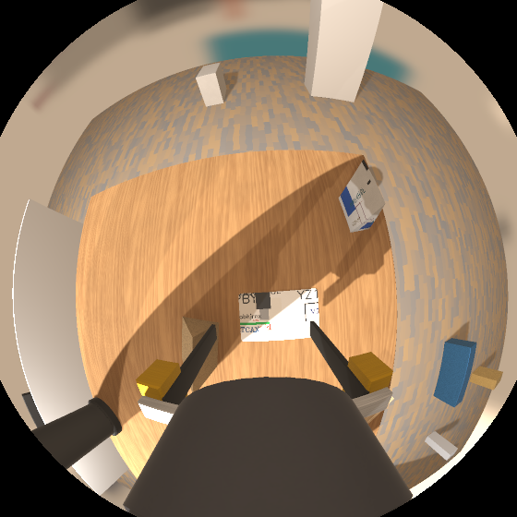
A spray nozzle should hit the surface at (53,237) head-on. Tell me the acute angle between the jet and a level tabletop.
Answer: 0 degrees
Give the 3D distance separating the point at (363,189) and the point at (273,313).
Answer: 157mm
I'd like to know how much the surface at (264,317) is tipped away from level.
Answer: 0 degrees
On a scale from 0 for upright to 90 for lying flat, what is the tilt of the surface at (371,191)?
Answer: 0 degrees
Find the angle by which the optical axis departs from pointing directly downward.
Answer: 11 degrees
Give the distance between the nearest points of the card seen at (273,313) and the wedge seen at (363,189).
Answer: 81mm
